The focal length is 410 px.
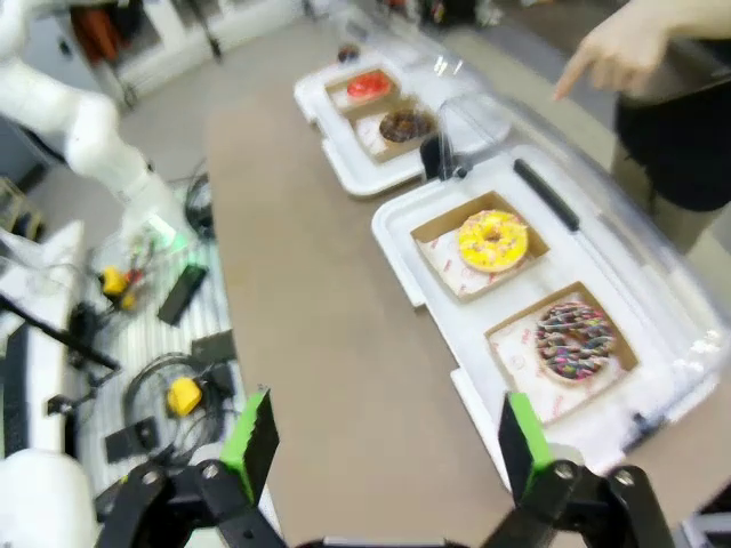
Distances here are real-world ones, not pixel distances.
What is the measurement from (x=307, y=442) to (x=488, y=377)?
0.750ft

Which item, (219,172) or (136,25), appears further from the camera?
(136,25)

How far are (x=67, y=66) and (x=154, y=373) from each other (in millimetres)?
3712

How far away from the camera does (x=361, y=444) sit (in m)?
0.458

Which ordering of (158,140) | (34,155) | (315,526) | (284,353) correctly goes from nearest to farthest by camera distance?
(315,526), (284,353), (158,140), (34,155)

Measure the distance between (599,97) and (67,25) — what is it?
4323 mm

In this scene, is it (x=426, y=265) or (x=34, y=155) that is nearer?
(x=426, y=265)

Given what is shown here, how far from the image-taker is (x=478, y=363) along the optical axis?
0.465m

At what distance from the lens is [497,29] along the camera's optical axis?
258.5 centimetres

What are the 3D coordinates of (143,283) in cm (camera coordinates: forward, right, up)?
(90.3, -54.2, 0.0)

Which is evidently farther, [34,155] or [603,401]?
[34,155]

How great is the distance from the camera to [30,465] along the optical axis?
10.84 inches

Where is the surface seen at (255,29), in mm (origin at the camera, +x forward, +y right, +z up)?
(3660, -1172, 2672)

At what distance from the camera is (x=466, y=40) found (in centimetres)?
255.8

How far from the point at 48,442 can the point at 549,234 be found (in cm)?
102.7

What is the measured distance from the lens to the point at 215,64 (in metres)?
3.446

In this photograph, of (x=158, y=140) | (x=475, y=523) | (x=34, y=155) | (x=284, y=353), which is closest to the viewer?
(x=475, y=523)

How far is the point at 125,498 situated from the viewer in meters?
0.079

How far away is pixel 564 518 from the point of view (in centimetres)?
8.4

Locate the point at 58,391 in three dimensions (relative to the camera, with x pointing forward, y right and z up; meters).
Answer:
(0.729, -0.698, -0.243)

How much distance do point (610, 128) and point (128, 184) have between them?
84.11 inches

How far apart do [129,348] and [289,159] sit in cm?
54.4

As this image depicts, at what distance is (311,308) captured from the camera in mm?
576
